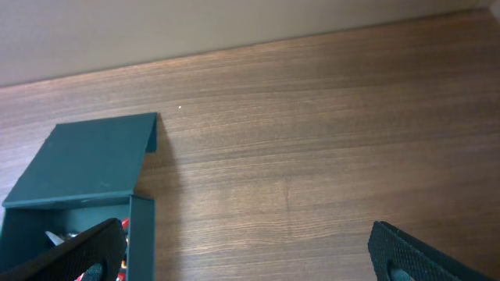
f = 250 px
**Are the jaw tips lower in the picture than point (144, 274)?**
no

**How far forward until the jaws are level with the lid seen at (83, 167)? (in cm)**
27.6

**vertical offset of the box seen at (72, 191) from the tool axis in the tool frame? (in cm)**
down 15.4

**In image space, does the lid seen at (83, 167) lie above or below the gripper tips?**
above

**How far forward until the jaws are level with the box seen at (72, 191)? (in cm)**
23.4

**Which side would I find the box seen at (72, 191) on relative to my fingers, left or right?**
left

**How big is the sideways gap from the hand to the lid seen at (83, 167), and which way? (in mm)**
left 265

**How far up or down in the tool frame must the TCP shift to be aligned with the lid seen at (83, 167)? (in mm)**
down 137

